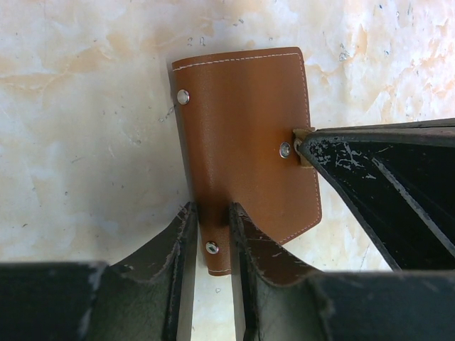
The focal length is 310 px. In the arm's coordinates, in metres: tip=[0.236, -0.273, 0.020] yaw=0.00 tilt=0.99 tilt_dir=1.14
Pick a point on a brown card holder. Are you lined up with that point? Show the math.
Brown card holder: at (244, 111)
Going straight down, the gripper lands at: (212, 210)
Offset right in the image ≈ 0.015 m
Offset up in the image ≈ 0.049 m
Image right, in the arm's axes = (cos(yaw), sin(yaw)) = (cos(0.00), sin(0.00)) = (1.000, 0.000)
Image up, in the arm's axes = (-sin(yaw), cos(yaw)) = (0.000, 1.000)
Move = offset right · image right + offset up · image up = 0.015 · (1.000, 0.000) + 0.049 · (0.000, 1.000) = (0.015, 0.049) m
Target = tip + move = (0.236, -0.273) + (0.015, 0.049) = (0.251, -0.224) m
Length of the move = √(0.015² + 0.049²) = 0.051 m
Lined up (within 0.02 m)? 0.051 ≥ 0.02, so no
